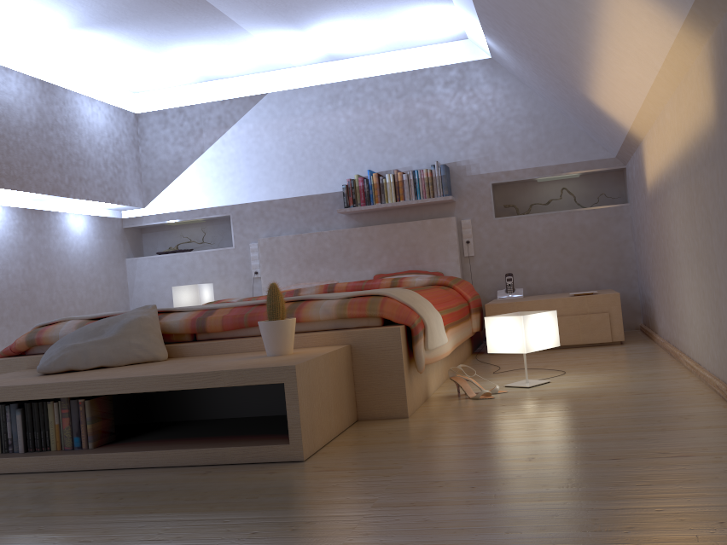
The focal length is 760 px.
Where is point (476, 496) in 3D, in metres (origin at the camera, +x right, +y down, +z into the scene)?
(0.28, 0.55, 1.84)

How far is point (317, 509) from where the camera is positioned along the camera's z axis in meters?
1.87

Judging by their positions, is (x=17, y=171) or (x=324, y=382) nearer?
(x=324, y=382)

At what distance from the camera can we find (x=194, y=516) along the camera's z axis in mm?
1925

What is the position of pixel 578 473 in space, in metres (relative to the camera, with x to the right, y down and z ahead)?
(0.55, 0.52, 1.94)

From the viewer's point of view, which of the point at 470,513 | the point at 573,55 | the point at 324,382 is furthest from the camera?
the point at 573,55

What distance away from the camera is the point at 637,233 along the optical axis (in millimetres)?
5263

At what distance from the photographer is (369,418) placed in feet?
9.88

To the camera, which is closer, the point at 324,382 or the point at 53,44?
the point at 324,382

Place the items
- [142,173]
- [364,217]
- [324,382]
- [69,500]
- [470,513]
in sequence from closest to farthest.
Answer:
[470,513]
[69,500]
[324,382]
[364,217]
[142,173]

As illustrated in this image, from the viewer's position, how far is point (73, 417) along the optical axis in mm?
2703

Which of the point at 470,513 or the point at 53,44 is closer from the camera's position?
the point at 470,513

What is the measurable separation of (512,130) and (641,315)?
1.71 meters

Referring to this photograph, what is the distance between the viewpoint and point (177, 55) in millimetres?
5727

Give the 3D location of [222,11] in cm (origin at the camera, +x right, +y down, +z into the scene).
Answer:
(-91, -169, 491)

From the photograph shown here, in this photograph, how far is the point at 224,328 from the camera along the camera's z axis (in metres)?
3.26

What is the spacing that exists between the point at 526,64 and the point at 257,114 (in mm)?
2388

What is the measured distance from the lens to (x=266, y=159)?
6352 millimetres

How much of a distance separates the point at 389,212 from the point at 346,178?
1.52 ft

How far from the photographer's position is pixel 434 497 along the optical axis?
73.6 inches

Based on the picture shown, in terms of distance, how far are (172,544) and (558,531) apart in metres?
0.85

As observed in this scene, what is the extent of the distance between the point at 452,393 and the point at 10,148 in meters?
3.47

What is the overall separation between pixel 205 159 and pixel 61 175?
1268 mm
